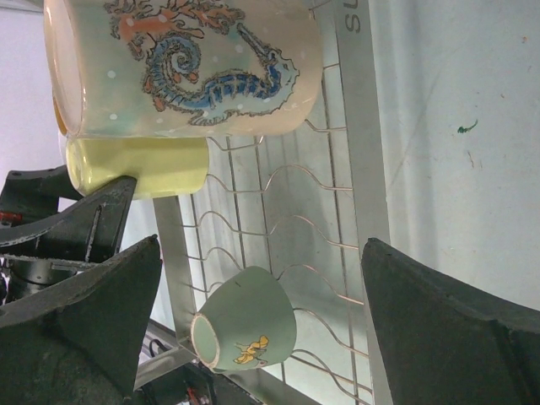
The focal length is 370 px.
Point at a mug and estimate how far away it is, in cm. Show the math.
Pixel: (242, 332)
Opposite edges: (190, 333), (292, 307)
Span in the image = √((292 - 190)² + (333 - 307)²) = 105 px
Real span ≈ 8.6 cm
Distance = focal length · real span / span in the image = 370 · 8.6 / 105 = 30.3 cm
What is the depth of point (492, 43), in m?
0.196
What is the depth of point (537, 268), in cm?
19.8
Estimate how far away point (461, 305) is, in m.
0.081
